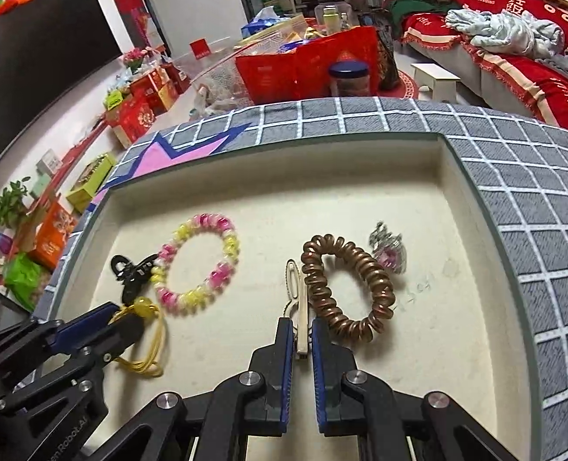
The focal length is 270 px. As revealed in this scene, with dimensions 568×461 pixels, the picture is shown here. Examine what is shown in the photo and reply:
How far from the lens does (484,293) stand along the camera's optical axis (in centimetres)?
11.1

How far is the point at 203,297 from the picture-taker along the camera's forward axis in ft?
0.486

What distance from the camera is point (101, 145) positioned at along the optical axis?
162.1 cm

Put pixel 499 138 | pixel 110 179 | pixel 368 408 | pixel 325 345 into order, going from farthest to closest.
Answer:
pixel 110 179, pixel 499 138, pixel 325 345, pixel 368 408

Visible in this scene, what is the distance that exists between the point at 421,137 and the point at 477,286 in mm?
105

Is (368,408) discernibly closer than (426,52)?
Yes

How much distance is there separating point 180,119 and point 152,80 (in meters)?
0.572

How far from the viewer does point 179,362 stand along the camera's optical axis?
0.130 metres

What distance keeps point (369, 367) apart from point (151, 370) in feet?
0.404

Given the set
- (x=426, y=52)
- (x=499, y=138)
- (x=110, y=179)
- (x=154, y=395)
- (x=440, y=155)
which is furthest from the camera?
(x=426, y=52)

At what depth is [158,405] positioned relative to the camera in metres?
0.057

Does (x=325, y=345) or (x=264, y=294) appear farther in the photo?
(x=264, y=294)

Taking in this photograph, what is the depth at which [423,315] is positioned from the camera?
0.117m

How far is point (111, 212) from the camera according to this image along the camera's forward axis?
21.8 cm

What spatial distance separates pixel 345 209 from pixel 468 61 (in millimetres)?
1486

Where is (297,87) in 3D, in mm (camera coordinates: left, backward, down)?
(-26, -524, -313)

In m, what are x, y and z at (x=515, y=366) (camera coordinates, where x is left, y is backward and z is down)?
(-0.101, -0.072, 0.056)

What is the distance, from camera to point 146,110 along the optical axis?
1.910 meters

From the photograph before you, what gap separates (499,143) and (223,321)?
285 mm

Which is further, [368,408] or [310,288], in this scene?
[310,288]

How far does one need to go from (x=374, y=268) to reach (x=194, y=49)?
2.577 ft

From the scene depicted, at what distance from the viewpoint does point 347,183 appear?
0.183 m

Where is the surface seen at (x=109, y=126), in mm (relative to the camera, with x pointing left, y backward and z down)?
(1371, -1672, -855)
